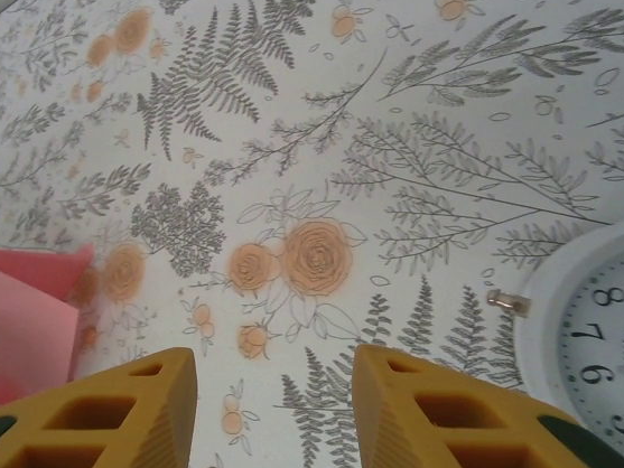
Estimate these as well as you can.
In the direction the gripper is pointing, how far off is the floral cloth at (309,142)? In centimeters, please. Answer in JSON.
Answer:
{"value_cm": 16.5}
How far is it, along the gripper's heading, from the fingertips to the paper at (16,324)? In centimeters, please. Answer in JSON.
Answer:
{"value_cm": 16.2}
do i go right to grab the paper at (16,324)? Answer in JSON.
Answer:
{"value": false}
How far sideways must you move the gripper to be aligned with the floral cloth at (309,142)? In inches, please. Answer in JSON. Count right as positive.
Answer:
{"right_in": 0.8}
